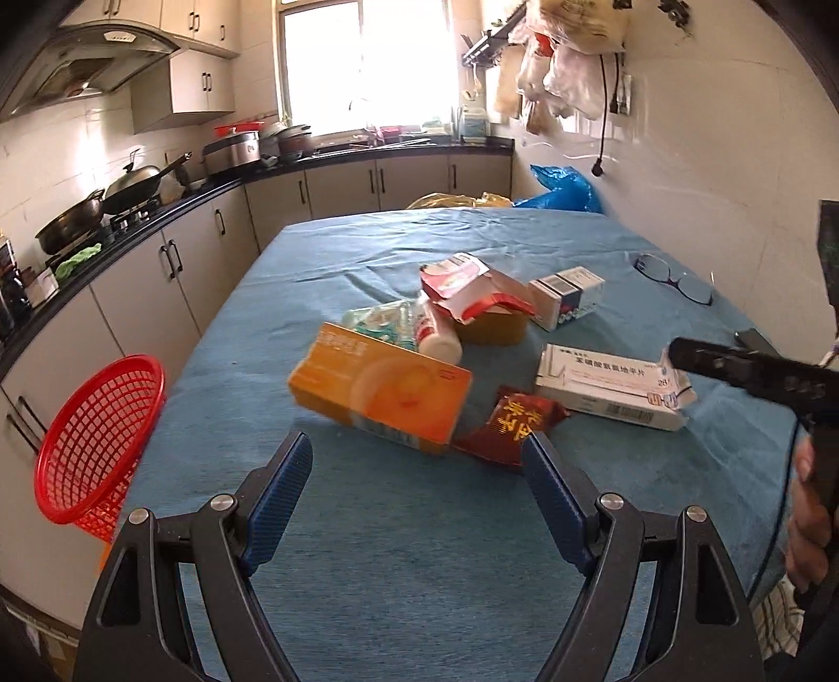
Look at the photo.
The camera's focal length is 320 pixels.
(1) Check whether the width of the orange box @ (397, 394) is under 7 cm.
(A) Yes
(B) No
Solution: A
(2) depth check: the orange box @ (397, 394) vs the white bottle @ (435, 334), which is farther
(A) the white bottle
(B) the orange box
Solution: A
